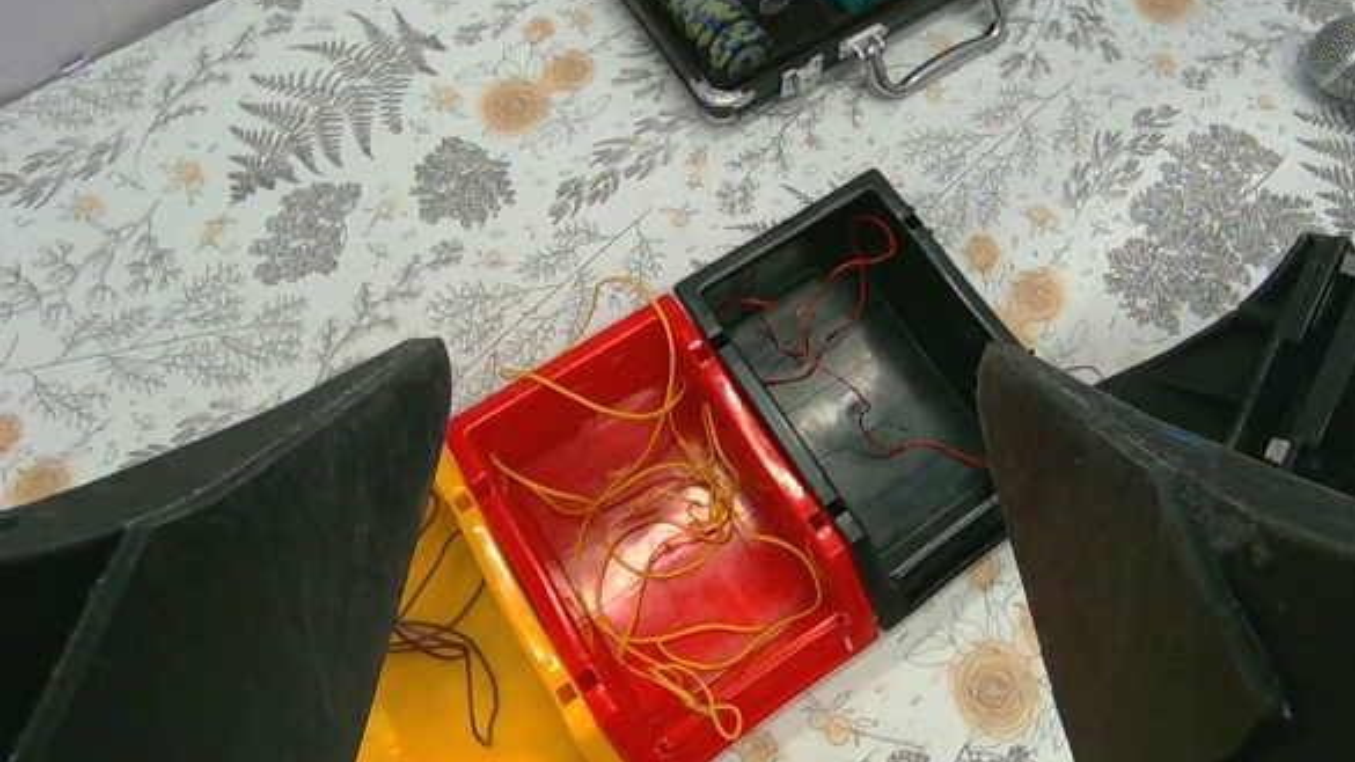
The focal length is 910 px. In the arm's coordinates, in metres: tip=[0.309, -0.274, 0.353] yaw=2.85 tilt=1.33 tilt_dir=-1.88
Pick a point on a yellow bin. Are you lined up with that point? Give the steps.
Yellow bin: at (547, 753)
Going straight down, the gripper lands at: (689, 586)
Gap right in the picture ≈ -0.064 m
Gap up in the picture ≈ -0.073 m
Picture right, in the arm's axes = (cos(yaw), sin(yaw)) = (cos(2.85), sin(2.85)) = (-0.958, 0.287)
Picture up, in the arm's axes = (-sin(yaw), cos(yaw)) = (-0.287, -0.958)
Move = gap right × picture right + gap up × picture up = -0.064 × (-0.958, 0.287) + (-0.073) × (-0.287, -0.958) = (0.082, 0.052) m
Target = tip + move = (0.309, -0.274) + (0.082, 0.052) = (0.391, -0.222) m
Distance to move = √(0.082² + 0.052²) = 0.097 m
Lined up (within 0.02 m)? 0.097 ≥ 0.02, so no
